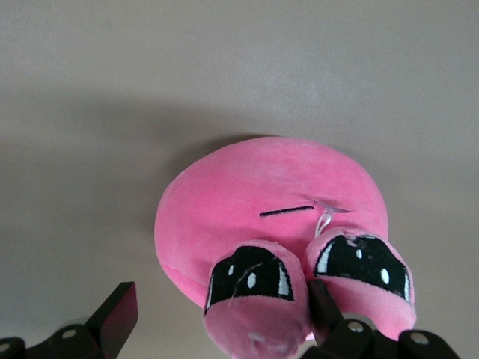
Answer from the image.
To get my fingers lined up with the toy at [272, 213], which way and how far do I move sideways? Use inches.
Right: 1.2in
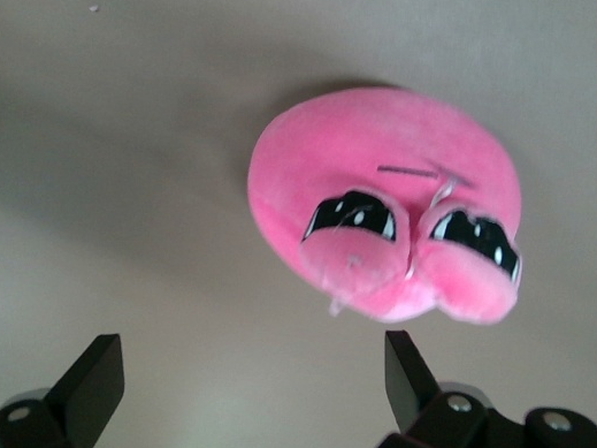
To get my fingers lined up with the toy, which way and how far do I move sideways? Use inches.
Right: 2.6in
